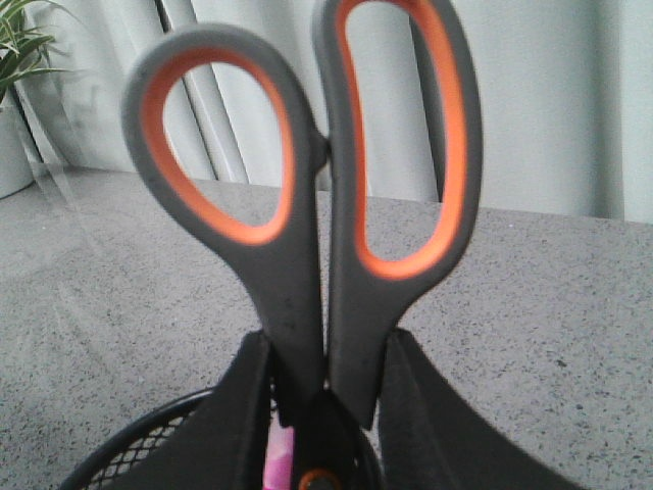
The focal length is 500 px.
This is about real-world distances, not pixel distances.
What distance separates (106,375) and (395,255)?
0.228 meters

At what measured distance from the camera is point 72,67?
0.783m

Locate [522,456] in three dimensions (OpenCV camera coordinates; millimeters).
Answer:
(25, 29, 67)

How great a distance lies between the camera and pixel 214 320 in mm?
371

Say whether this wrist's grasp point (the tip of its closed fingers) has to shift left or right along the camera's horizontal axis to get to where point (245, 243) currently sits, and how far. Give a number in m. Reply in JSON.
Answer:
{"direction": "left", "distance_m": 0.017}

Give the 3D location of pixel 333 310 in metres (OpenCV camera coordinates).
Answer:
(0.001, 0.016, 0.103)

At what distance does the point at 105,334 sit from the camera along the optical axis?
15.18 inches

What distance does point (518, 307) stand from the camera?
316 millimetres

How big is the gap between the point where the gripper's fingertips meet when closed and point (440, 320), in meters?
0.215

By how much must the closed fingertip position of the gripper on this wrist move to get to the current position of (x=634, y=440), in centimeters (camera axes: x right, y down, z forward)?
(13.1, 5.7, 10.0)

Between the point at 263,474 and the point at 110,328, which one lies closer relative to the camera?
the point at 263,474

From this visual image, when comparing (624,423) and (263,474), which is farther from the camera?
(624,423)

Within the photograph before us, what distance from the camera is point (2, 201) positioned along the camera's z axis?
841 millimetres

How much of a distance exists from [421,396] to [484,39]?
36.7cm

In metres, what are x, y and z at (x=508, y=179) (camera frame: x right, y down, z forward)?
(0.153, -0.047, 0.431)

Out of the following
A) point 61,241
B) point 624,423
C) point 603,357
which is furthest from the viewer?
point 61,241

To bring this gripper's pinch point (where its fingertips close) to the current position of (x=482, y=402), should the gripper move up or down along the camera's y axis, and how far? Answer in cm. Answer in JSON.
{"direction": "down", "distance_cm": 5.3}

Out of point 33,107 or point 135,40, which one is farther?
point 33,107

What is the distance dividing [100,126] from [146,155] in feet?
2.715

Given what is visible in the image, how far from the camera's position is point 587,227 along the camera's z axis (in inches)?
15.35

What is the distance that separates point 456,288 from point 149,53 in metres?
0.292

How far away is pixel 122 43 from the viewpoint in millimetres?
682

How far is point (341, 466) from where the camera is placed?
0.110 m

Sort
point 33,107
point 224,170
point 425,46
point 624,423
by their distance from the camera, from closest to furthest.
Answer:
point 624,423, point 425,46, point 224,170, point 33,107

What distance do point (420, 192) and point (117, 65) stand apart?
492 mm

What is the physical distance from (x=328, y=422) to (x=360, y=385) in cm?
1.1

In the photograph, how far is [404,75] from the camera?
0.448m
